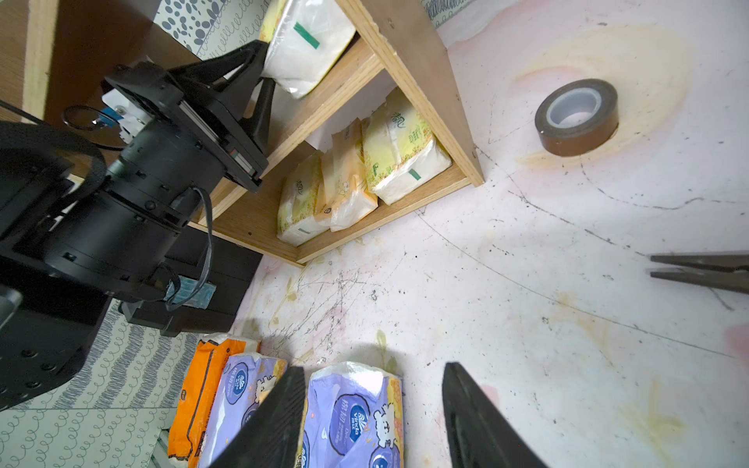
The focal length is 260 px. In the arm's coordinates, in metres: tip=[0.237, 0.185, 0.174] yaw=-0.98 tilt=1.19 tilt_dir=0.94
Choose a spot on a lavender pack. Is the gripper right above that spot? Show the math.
Lavender pack: pixel (352, 413)
Spot straight below the gripper: (512, 402)
Gap right in the picture ~ -0.129 m
Gap up in the picture ~ -0.006 m
Picture right, in the arm's axes = (cos(yaw), sin(yaw)) = (cos(-0.98), sin(-0.98)) = (0.557, -0.830)
Picture up, in the arm's axes = (-sin(yaw), cos(yaw)) = (0.830, 0.557)
Move = gap right * picture right + gap up * picture up = -0.129 * (0.557, -0.830) + (-0.006) * (0.830, 0.557) = (-0.077, 0.104) m
New position = tip + move = (0.237, 0.185) + (-0.077, 0.104) = (0.160, 0.289) m
Length of the move = sqrt((-0.077)**2 + 0.104**2) = 0.129 m
Lined up (within 0.02 m)? 0.129 >= 0.02, so no
